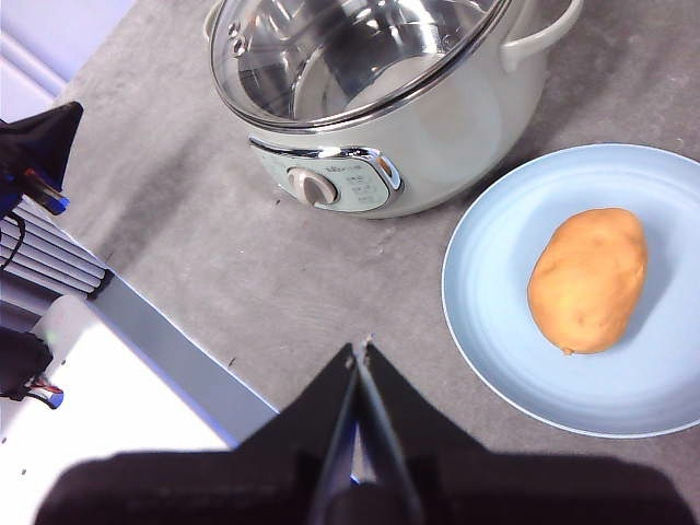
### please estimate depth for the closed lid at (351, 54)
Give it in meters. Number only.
0.461

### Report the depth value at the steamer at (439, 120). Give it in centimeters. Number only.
31.6

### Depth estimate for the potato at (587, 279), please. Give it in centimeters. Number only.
28.7

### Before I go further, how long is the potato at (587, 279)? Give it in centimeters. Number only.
9.3

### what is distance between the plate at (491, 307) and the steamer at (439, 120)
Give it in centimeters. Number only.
13.8

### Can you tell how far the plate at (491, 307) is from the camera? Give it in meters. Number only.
0.358

